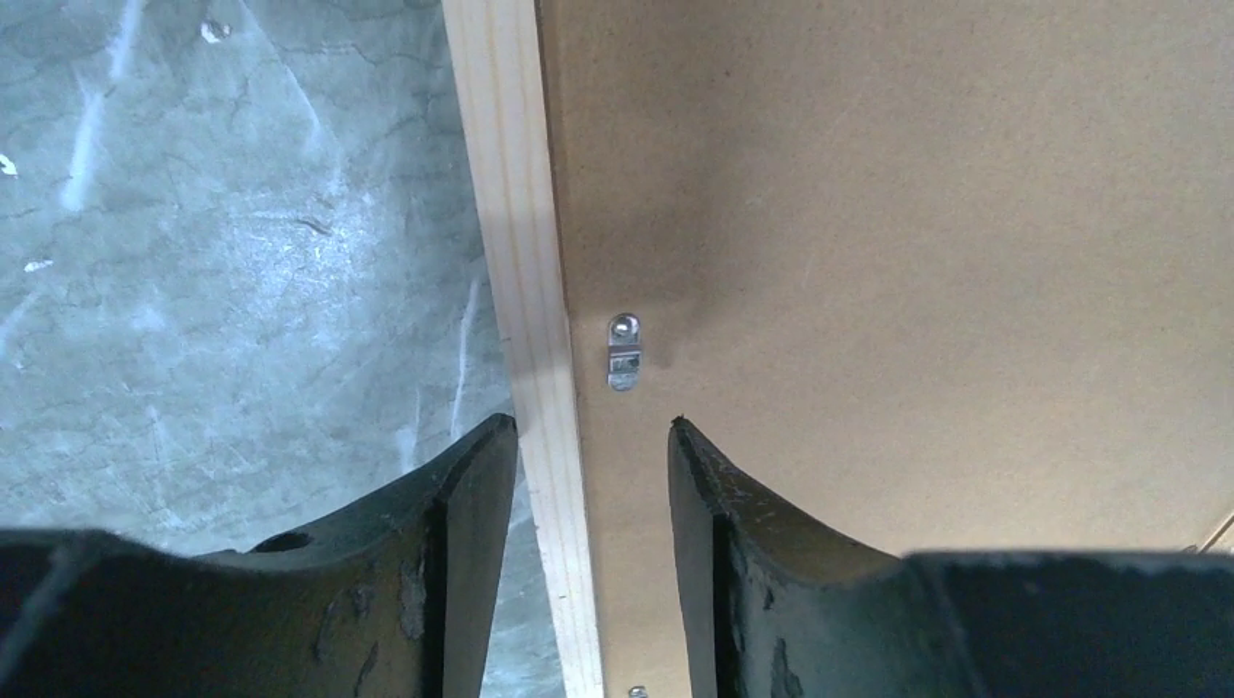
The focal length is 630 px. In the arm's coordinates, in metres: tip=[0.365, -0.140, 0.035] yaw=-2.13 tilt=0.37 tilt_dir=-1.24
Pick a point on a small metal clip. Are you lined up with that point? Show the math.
Small metal clip: at (623, 326)
Going straight down, the gripper lands at: (584, 408)
Offset right in the picture ~ 0.013 m
Offset up in the picture ~ 0.015 m
Picture right, in the arm's axes = (cos(yaw), sin(yaw)) = (cos(-2.13), sin(-2.13)) = (-0.531, -0.848)
Picture up, in the arm's axes = (-sin(yaw), cos(yaw)) = (0.848, -0.531)
Move = offset right * picture right + offset up * picture up = 0.013 * (-0.531, -0.848) + 0.015 * (0.848, -0.531) = (0.006, -0.019) m
Target = tip + move = (0.365, -0.140) + (0.006, -0.019) = (0.371, -0.159) m
Length of the move = sqrt(0.006**2 + (-0.019)**2) = 0.01992 m
Lined up (within 0.02 m)? 0.01992 < 0.02, so yes
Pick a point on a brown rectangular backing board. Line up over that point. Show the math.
Brown rectangular backing board: at (897, 202)
Going straight down, the gripper lands at: (584, 408)
Offset right in the picture ~ 0.080 m
Offset up in the picture ~ 0.044 m
Picture right, in the arm's axes = (cos(yaw), sin(yaw)) = (cos(-2.13), sin(-2.13)) = (-0.531, -0.848)
Picture up, in the arm's axes = (-sin(yaw), cos(yaw)) = (0.848, -0.531)
Move = offset right * picture right + offset up * picture up = 0.080 * (-0.531, -0.848) + 0.044 * (0.848, -0.531) = (-0.005, -0.091) m
Target = tip + move = (0.365, -0.140) + (-0.005, -0.091) = (0.360, -0.231) m
Length of the move = sqrt((-0.005)**2 + (-0.091)**2) = 0.091 m
Already lined up (within 0.02 m)? 0.091 >= 0.02, so no
